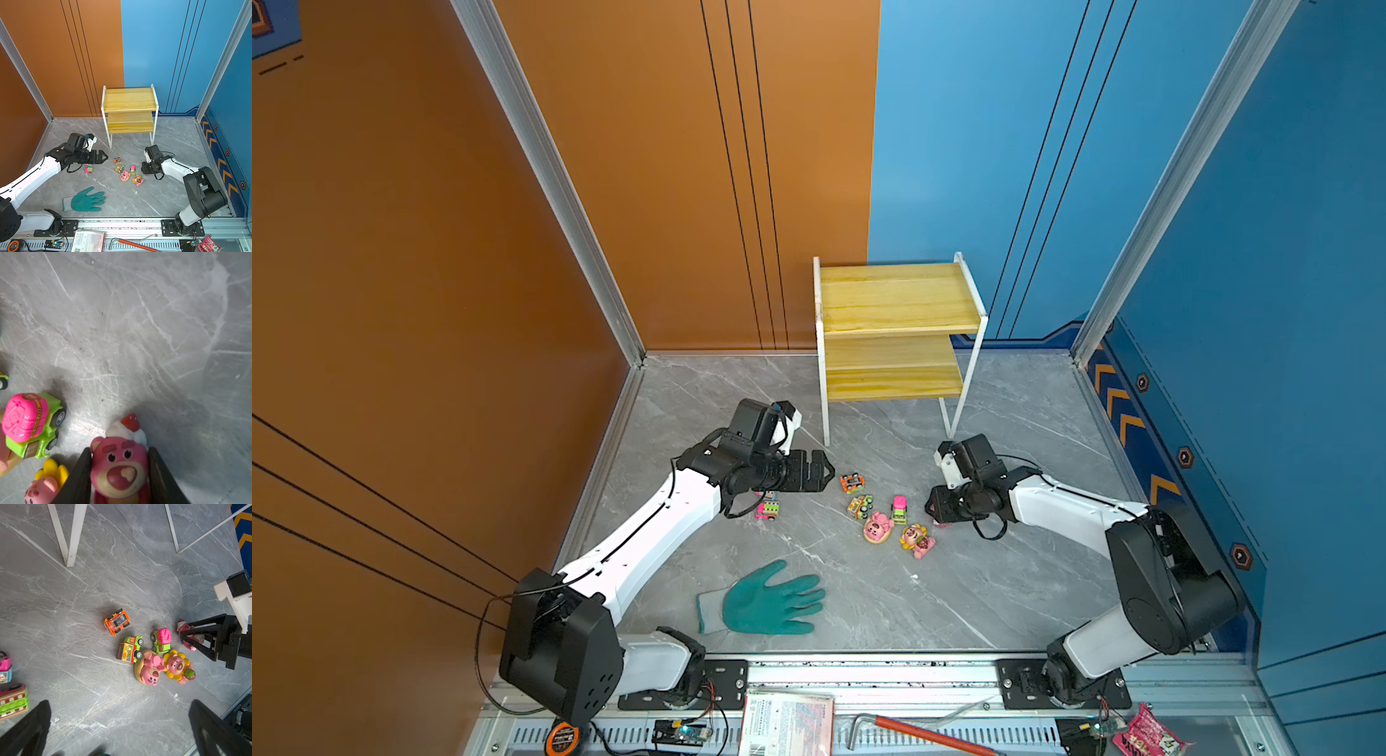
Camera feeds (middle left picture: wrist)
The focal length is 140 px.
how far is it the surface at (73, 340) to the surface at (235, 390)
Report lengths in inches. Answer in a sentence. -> From the surface at (73, 340) to the surface at (235, 390) it is 4.8 inches.
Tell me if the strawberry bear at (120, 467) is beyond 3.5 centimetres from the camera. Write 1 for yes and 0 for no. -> 1
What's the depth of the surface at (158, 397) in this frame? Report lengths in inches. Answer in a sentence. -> Measured from the camera, the surface at (158, 397) is 4.1 inches away.
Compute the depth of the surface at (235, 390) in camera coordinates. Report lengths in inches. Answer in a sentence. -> The surface at (235, 390) has a depth from the camera of 3.7 inches.
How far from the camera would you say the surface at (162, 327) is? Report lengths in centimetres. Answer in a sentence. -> The surface at (162, 327) sits 10.0 centimetres from the camera.
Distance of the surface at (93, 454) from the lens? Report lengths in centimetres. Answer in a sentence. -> In this image, the depth of the surface at (93, 454) is roughly 8.6 centimetres.
